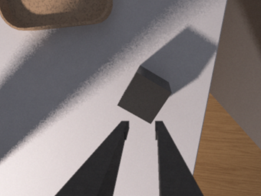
Given the point at 210,148 and the point at 165,38, return the one closer to the camera.
The point at 165,38.
Estimate depth: the cube seen at 145,95.
215 millimeters.
Is the point at 221,16 located more distant from the camera compared to the point at 256,193? Return a boolean.
False
Between the cube seen at 145,95 and the point at 221,16, what's the distance?
139 millimeters.
I'm trying to figure out if the point at 197,37 or the point at 33,107 is closer to the camera. Which?
The point at 197,37.
Compute the depth of the point at 144,99 in camera coordinates.
217 millimeters.
Can you estimate how far the point at 197,37 is from the point at 256,193?
1678 millimeters.
